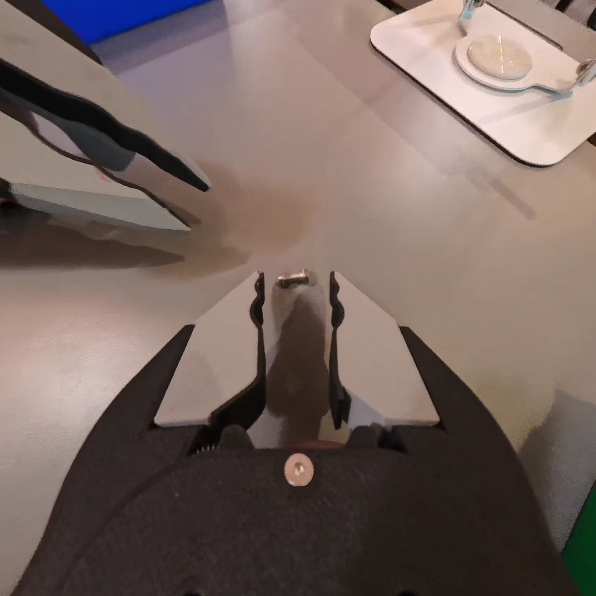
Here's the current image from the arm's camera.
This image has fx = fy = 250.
For this image, determine the depth of the short silver bolt at column 295, row 279. In inches, please. Answer: 6.4
For this image, determine the depth of the grey table at column 387, row 258. In inches, please. Answer: 7.0
For this image, determine the depth of the spot at pixel column 593, row 186. In inches, please. Answer: 8.4
For this image, determine the depth of the spot at pixel column 26, row 8. In inches, please. Answer: 4.0
For this image, determine the depth of the spot at pixel column 581, row 506. In inches, please. Answer: 5.3
For this image, determine the depth of the spot at pixel column 497, row 331. In inches, please. Answer: 6.5
closer to camera: the spot at pixel column 48, row 77 or the spot at pixel column 150, row 76? Answer: spot at pixel column 48, row 77
Find the depth of the spot at pixel column 67, row 462. In inches, please. Answer: 5.0
